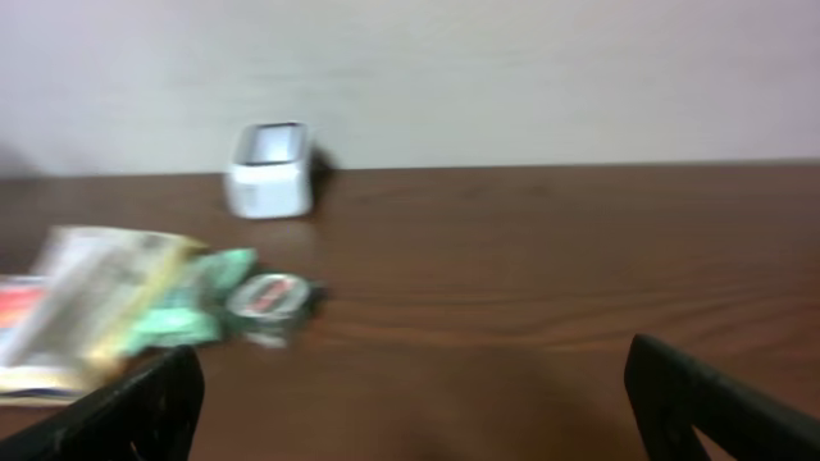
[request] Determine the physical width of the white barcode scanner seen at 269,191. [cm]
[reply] Just about 9.7 cm.
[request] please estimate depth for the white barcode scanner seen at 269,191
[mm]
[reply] Depth: 486 mm.
